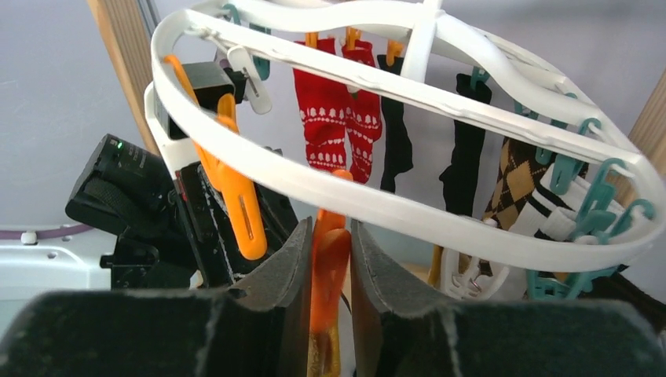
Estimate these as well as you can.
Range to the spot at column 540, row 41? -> I'd estimate 48 cm.
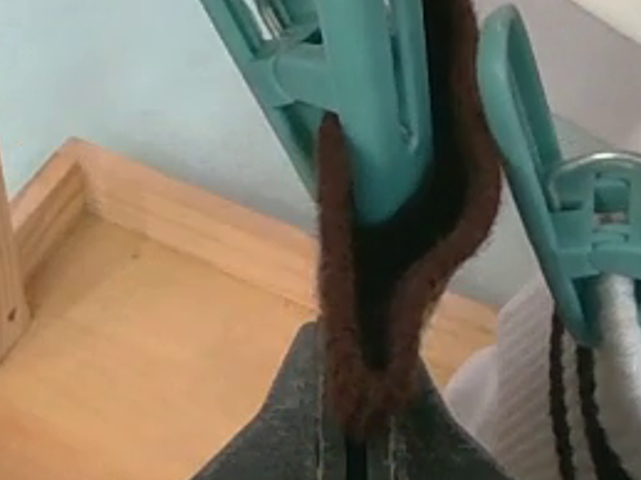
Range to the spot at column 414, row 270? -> I'd estimate 12 cm.
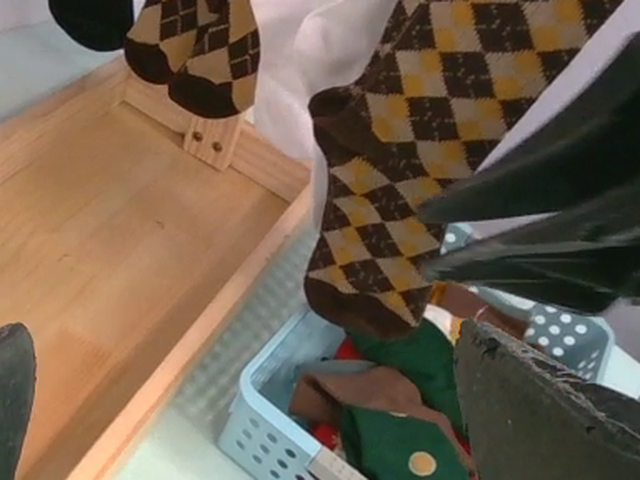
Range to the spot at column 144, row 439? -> I'd estimate 46 cm.
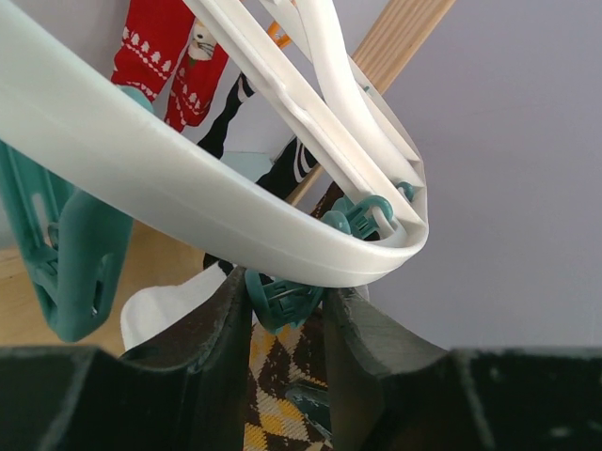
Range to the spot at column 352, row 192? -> I'd estimate 18 cm.
